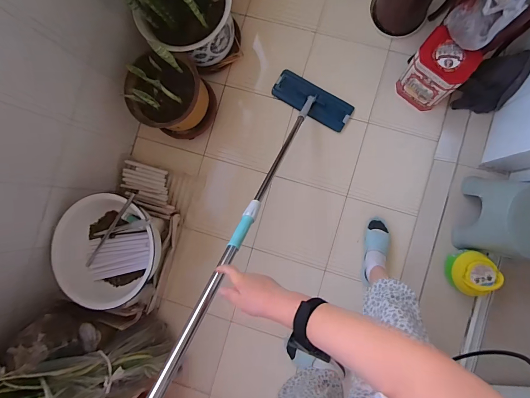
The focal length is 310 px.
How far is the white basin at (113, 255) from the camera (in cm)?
100.9
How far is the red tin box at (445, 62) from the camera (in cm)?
108.6
